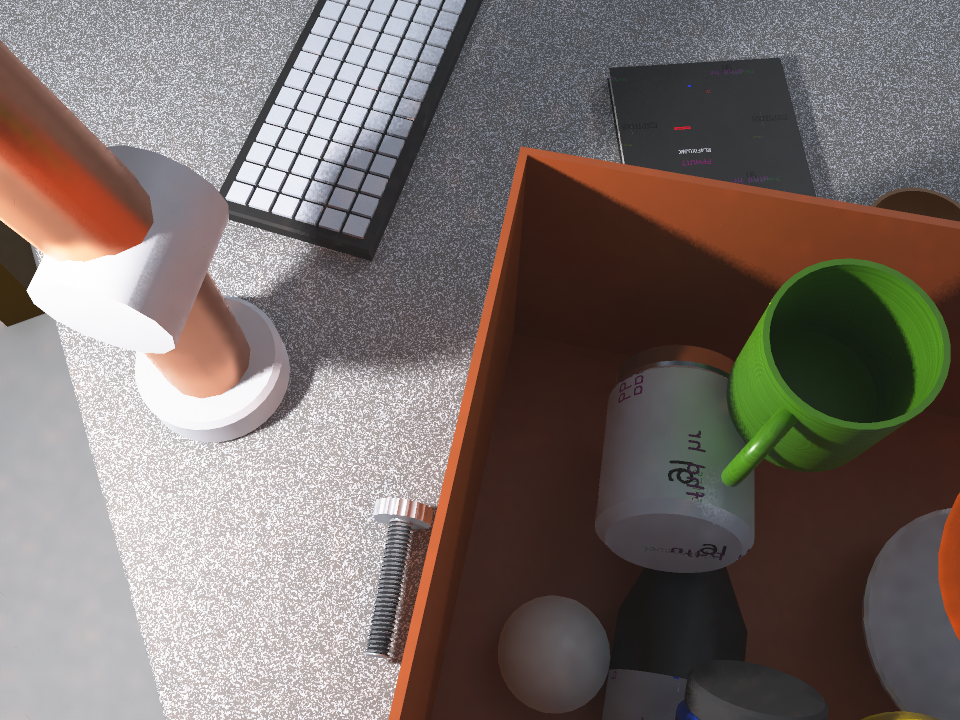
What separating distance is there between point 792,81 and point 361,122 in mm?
357

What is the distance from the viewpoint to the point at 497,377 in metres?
0.570

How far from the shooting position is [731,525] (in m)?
0.469

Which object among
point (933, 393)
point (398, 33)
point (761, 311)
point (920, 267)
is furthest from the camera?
point (398, 33)

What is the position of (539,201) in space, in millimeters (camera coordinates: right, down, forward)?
(33, -87, 499)

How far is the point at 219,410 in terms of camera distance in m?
0.605

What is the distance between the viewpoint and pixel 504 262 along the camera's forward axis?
447mm

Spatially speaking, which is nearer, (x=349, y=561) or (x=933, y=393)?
(x=933, y=393)

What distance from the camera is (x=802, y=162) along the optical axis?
0.707 meters

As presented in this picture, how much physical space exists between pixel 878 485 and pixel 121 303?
1.607 feet

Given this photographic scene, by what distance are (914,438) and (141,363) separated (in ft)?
1.747

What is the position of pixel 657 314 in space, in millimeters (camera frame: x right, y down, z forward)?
(115, -29, 589)

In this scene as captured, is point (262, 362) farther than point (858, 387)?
Yes

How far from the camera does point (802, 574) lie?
1.949 ft

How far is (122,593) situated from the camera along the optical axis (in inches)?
46.69

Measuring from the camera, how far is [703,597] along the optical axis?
1.701 ft

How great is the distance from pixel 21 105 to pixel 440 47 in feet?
1.413

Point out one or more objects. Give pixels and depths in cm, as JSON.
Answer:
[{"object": "keyboard", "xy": [347, 120], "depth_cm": 71.9}, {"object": "jar", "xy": [673, 464], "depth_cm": 47.6}]
